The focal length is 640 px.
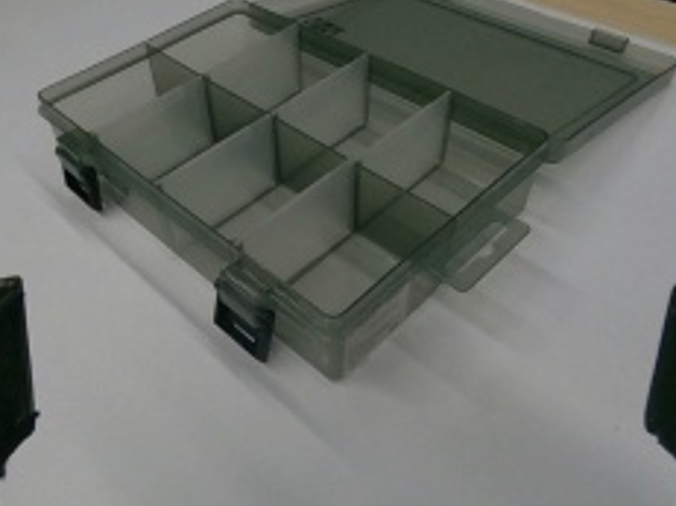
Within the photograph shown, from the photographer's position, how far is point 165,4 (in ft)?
1.44

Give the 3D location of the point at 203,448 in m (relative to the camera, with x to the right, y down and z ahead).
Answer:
(-0.047, 0.068, 0.216)

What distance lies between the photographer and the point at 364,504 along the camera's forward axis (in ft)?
0.67

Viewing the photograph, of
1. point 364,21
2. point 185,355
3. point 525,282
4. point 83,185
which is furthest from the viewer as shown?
point 364,21

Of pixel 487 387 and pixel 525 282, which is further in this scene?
pixel 525 282

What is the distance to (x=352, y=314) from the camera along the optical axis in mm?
207

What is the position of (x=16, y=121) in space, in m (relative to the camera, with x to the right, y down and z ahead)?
(-0.186, -0.076, 0.350)

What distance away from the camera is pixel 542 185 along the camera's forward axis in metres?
0.31

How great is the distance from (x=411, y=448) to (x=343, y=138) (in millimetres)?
168

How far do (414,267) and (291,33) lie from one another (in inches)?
6.61

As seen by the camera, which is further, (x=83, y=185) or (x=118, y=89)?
(x=118, y=89)

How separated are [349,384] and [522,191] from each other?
10.8 cm

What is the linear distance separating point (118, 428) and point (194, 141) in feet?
0.50

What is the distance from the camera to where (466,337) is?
0.25m

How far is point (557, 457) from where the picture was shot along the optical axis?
0.707 ft

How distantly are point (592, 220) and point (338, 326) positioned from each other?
0.14m

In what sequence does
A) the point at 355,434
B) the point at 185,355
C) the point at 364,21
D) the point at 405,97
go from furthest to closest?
the point at 364,21, the point at 405,97, the point at 185,355, the point at 355,434

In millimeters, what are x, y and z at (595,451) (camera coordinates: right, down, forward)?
(84, 65, 217)

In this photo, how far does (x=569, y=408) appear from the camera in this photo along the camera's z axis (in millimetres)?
228

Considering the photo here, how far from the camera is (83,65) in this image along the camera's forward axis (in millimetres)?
388

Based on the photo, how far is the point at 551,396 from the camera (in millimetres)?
231

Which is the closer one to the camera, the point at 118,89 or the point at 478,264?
the point at 478,264

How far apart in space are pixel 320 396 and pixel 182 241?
0.280 ft
